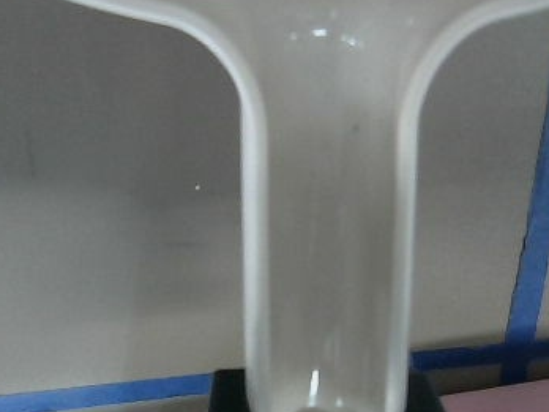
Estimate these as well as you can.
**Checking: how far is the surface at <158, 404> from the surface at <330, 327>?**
approx. 113 mm

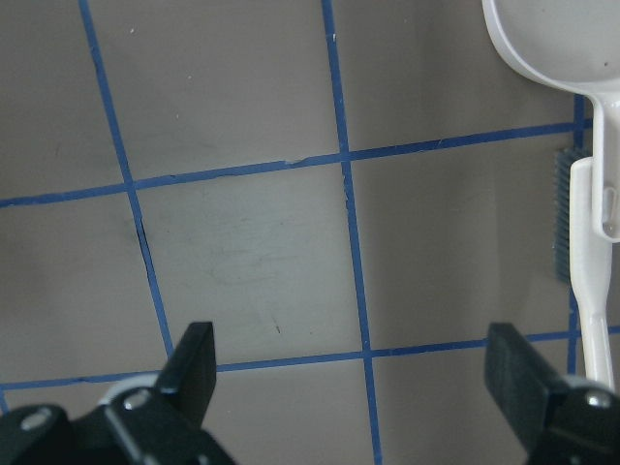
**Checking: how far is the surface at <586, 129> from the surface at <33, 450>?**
approx. 523 mm

